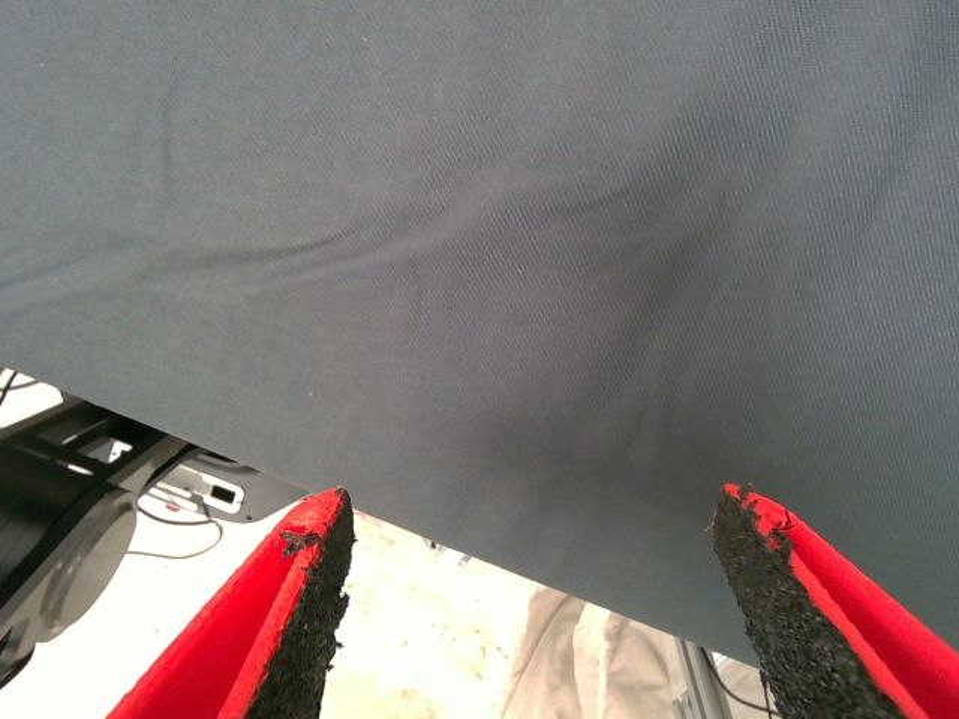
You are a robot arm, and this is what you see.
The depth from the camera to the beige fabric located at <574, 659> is 100.9 centimeters.
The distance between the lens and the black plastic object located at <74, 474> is 48.3 centimeters.
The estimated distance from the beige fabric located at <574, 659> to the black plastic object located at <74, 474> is 84.4 centimeters.
